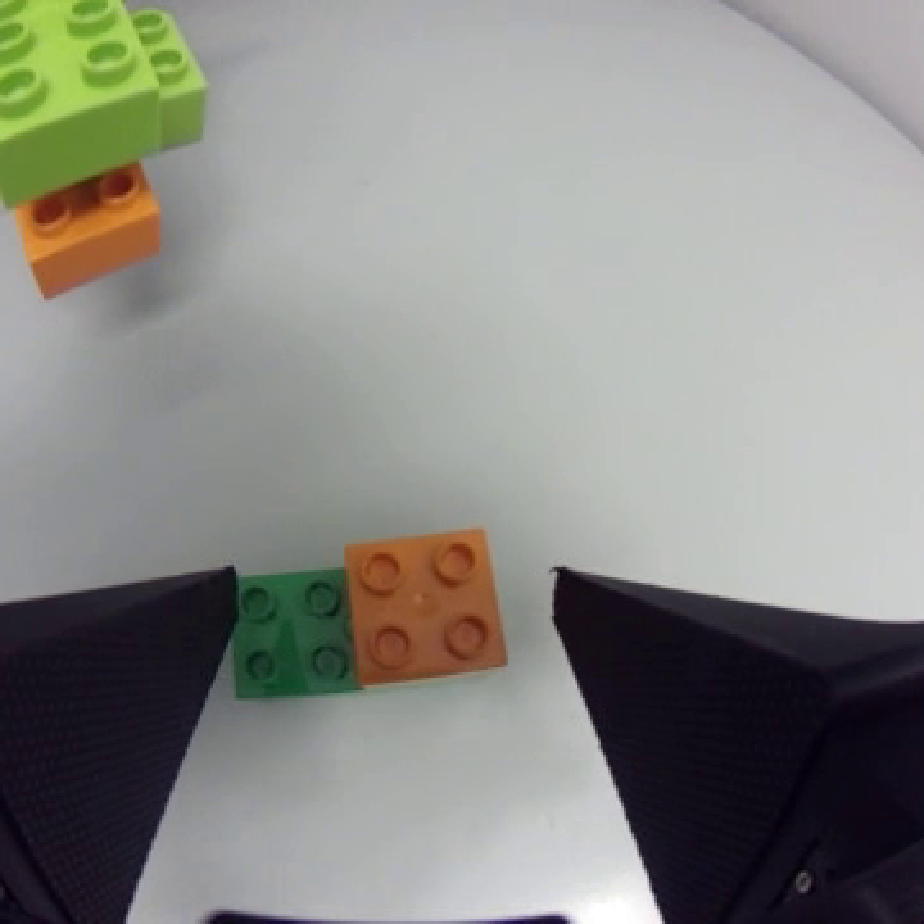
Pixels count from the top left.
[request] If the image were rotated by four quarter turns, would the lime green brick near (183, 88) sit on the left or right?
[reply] Left
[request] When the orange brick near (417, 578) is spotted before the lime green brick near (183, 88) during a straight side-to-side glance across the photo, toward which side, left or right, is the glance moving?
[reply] Left
